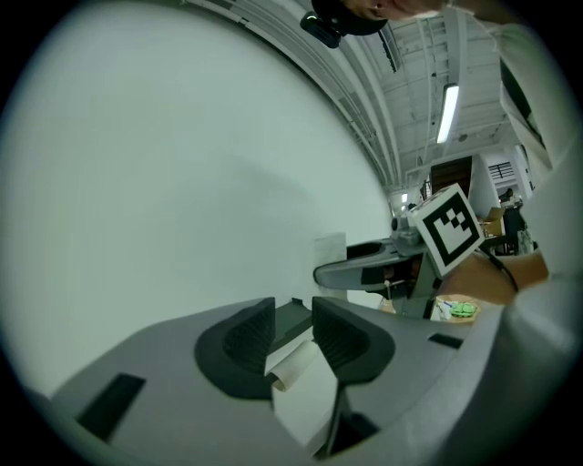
Tell me the distance from the viewpoint to the spot at pixel (411, 194).
[a] 329 centimetres
[b] 669 centimetres
-> [a] 329 centimetres
Distance from the spot at pixel (370, 197) to the spot at pixel (384, 178)?
[a] 74 centimetres
[b] 112 centimetres
[c] 171 centimetres
-> [c] 171 centimetres
Tell me the distance from the viewpoint to the spot at pixel (314, 278).
[a] 7 centimetres
[b] 16 centimetres
-> [b] 16 centimetres
camera to the spot at pixel (370, 197) distance pls
[a] 28 centimetres
[b] 13 centimetres
[c] 59 centimetres
[d] 125 centimetres
-> [d] 125 centimetres
